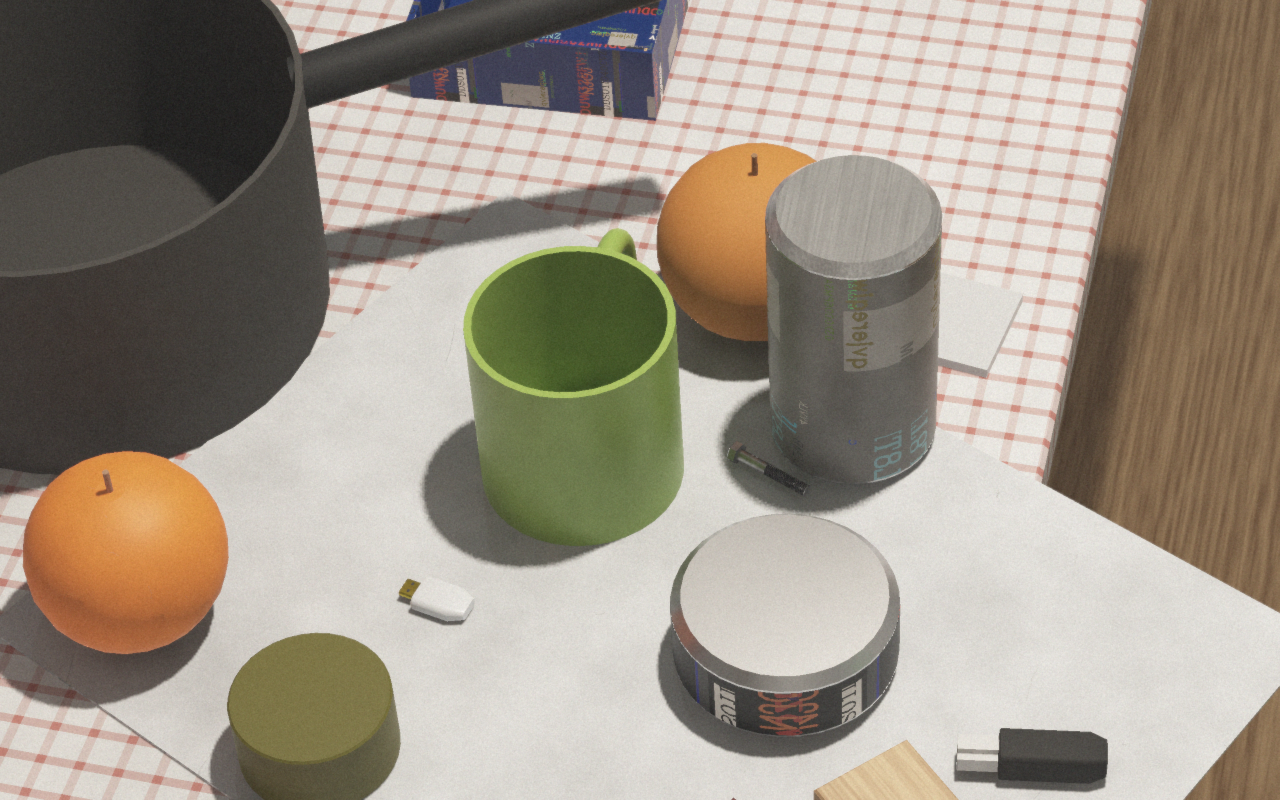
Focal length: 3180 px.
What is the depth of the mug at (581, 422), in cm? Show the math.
True size ≈ 11.6 cm
Endpoints: (559, 247), (597, 543)
Apparent size = √((597 − 559)² + (543 − 247)²) = 298 px
Distance from the camera = focal length × true size / apparent size = 3180 × 11.6 / 298 = 123.8 cm
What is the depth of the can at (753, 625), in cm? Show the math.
True size ≈ 8.3 cm
Endpoints: (671, 625), (899, 625)
Apparent size = 899 − 671 = 228 px
Distance from the camera = focal length × true size / apparent size = 3180 × 8.3 / 228 = 115.8 cm
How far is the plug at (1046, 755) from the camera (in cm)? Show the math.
True size ≈ 5.4 cm
Endpoints: (957, 752), (1107, 758)
Apparent size = √((1107 − 957)² + (758 − 752)²) = 150 px
Distance from the camera = focal length × true size / apparent size = 3180 × 5.4 / 150 = 114.5 cm
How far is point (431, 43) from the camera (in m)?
1.263
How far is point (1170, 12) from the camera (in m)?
2.611
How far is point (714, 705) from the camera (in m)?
1.169
